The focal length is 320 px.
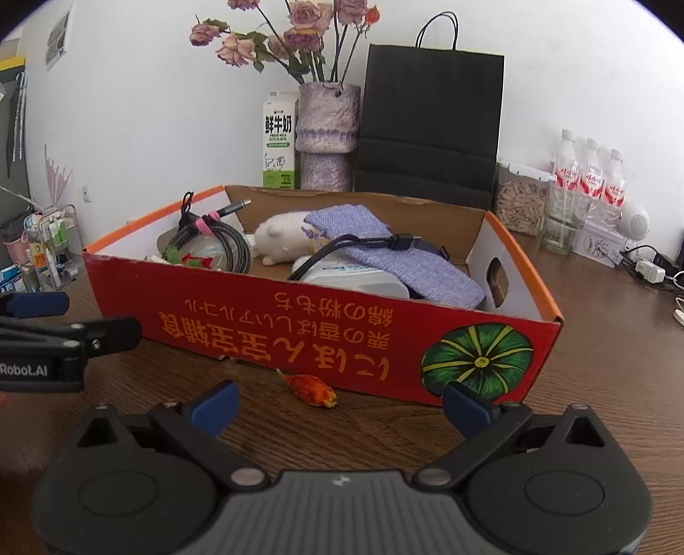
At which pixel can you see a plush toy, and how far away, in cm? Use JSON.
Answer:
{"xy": [281, 238], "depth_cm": 30.7}

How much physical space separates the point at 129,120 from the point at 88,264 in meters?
1.076

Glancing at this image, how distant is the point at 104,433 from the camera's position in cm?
6.6

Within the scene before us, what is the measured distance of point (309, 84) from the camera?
49.5 centimetres

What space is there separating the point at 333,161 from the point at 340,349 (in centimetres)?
52.1

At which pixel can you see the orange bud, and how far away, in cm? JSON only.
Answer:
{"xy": [311, 389], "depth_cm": 17.5}

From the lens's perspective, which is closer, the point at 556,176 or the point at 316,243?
the point at 316,243

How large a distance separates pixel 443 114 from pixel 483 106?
0.073 m

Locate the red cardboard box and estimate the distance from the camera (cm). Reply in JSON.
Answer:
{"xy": [324, 328], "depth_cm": 16.1}

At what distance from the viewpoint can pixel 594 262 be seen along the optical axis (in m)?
0.439

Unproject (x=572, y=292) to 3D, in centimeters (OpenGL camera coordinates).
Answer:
(28.8, 2.0, -32.4)

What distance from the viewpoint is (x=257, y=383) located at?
0.190 meters

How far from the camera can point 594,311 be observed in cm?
28.8

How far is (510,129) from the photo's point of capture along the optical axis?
507 mm

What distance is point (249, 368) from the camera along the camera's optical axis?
20.0cm

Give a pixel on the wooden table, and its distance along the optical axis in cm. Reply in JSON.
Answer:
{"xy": [599, 349], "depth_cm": 22.7}

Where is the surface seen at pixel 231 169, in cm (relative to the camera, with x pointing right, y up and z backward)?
(-30.9, 38.5, -78.3)

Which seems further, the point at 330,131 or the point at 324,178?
the point at 324,178

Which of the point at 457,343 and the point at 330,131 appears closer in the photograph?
the point at 457,343

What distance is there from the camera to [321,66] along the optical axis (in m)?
0.464

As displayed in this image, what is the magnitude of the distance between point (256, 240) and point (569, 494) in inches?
12.70

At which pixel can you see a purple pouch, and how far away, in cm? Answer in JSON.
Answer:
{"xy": [426, 274], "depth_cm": 23.0}
